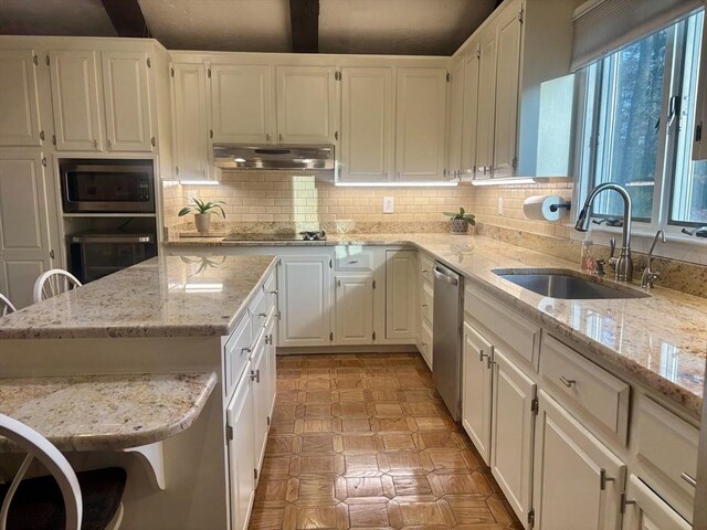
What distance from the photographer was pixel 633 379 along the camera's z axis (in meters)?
1.07

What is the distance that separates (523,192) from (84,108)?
10.5 feet

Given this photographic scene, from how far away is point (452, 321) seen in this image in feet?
8.38

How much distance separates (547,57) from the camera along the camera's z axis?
2459mm

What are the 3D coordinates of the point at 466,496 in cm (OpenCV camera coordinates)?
(49, 100, 204)

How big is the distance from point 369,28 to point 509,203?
1884mm

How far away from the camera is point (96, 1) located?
371 centimetres

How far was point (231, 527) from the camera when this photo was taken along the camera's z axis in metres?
1.41

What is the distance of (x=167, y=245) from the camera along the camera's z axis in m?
3.60

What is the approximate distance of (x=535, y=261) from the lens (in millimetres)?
2562

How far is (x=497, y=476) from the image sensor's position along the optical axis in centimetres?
196

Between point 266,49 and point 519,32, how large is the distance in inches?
92.9

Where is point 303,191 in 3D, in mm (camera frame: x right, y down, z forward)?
(-443, -647, 4156)

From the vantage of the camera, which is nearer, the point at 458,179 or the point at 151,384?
the point at 151,384

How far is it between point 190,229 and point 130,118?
42.2 inches

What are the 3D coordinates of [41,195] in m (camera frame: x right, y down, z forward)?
(-2.32, -0.51, 3.50)

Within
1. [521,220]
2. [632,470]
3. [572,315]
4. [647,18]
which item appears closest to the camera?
[632,470]

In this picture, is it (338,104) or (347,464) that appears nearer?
(347,464)

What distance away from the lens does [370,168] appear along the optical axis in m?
3.92

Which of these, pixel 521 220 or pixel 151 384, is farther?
pixel 521 220

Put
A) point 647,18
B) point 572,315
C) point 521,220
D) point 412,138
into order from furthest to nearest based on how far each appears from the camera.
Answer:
point 412,138
point 521,220
point 647,18
point 572,315

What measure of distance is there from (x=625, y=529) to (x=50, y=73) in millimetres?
4167

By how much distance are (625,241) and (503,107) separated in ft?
3.88
